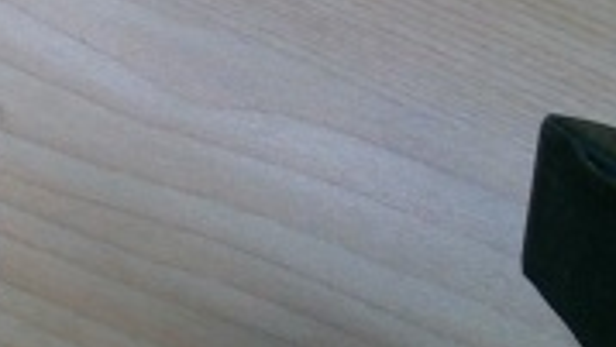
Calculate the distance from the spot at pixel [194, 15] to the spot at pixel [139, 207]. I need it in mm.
46 millimetres
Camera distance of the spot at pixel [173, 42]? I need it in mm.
160 millimetres
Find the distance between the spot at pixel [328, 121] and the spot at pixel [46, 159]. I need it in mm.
59 millimetres
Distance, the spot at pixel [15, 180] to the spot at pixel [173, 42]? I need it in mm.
45 millimetres
